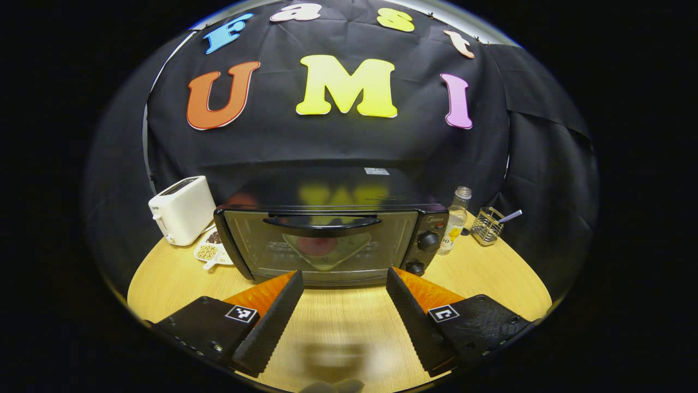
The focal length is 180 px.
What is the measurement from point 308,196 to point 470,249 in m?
0.415

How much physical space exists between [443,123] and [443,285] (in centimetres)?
59.1

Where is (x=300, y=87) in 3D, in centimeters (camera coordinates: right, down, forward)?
(-14.4, -39.5, 41.8)

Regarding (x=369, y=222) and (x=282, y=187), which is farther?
(x=282, y=187)

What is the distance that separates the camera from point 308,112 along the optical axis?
456mm

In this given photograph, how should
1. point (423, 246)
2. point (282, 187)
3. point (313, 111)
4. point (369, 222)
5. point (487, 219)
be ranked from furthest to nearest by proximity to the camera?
point (313, 111)
point (487, 219)
point (282, 187)
point (423, 246)
point (369, 222)

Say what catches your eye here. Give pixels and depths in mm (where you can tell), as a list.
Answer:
- bottle [455, 221]: 303 mm
- white toaster [181, 209]
- electric oven [327, 240]
- pale wooden table [338, 322]: 205 mm

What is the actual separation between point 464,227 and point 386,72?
0.629 metres

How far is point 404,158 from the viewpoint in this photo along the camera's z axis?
21.93 inches

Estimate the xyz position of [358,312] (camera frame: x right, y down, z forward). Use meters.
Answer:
(0.018, 0.204, 0.224)

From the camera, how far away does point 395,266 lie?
0.800 feet

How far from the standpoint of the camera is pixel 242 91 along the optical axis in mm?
376

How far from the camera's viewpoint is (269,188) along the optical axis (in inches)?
9.55

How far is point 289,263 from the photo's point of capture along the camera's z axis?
0.234 meters

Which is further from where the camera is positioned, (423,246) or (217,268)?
(217,268)

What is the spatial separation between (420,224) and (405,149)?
16.86 inches

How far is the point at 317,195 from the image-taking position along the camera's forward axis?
0.225m

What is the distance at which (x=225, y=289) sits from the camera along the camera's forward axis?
8.87 inches
